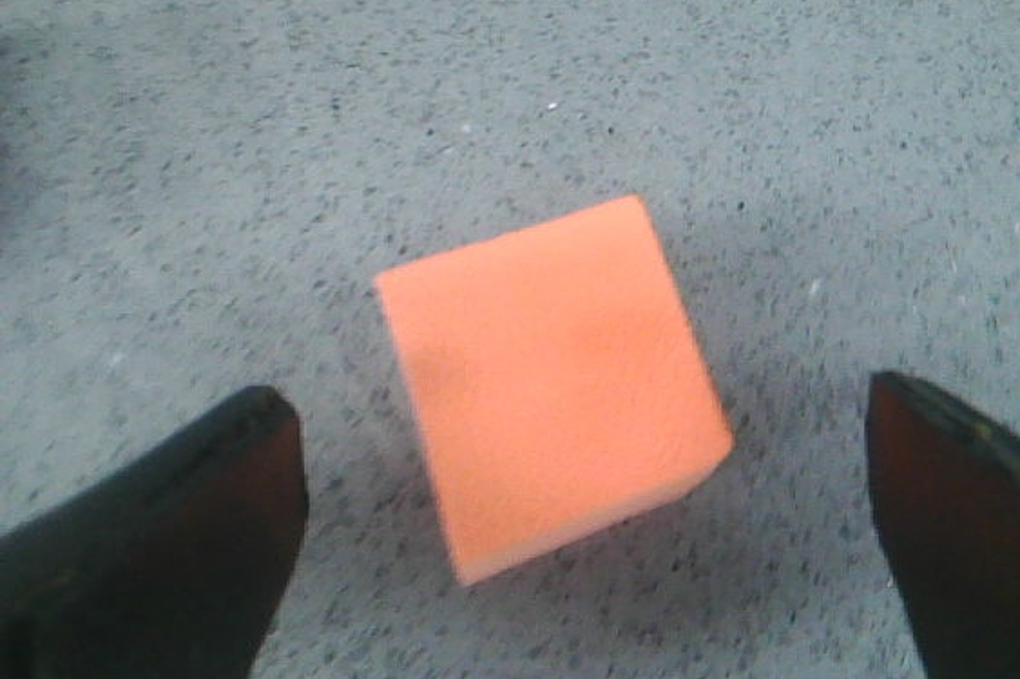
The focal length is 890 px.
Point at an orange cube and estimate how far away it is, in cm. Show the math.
Location: (569, 411)
Endpoints: (421, 429), (693, 338)
Span in pixels = √((693 - 421)² + (429 - 338)²) = 287 px
True span ≈ 5.7 cm
Depth = focal length × true span / span in pixels = 890 × 5.7 / 287 = 17.7 cm
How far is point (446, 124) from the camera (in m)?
0.27
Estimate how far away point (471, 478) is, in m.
0.17
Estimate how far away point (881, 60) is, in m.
0.29
